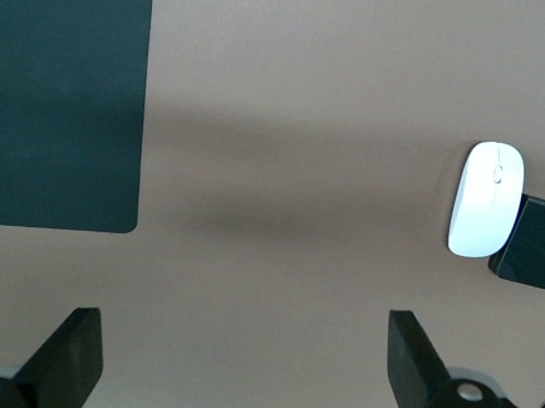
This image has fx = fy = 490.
Edge to edge, the mouse spans 0.058 m.
The length of the mouse is about 0.110 m.
